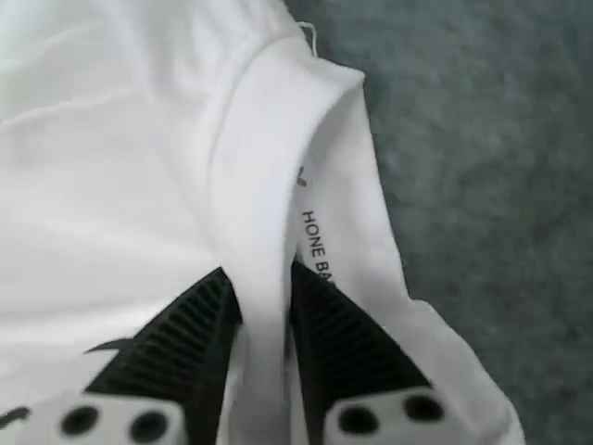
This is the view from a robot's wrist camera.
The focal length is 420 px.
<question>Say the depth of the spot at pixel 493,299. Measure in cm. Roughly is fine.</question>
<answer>approximately 13 cm</answer>
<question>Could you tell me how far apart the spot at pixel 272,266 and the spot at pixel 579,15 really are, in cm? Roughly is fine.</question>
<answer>approximately 10 cm</answer>
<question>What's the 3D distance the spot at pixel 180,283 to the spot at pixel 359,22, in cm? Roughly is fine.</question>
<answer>approximately 9 cm</answer>
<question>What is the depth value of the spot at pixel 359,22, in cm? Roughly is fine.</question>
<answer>approximately 11 cm</answer>
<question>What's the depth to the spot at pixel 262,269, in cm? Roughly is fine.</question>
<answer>approximately 12 cm</answer>
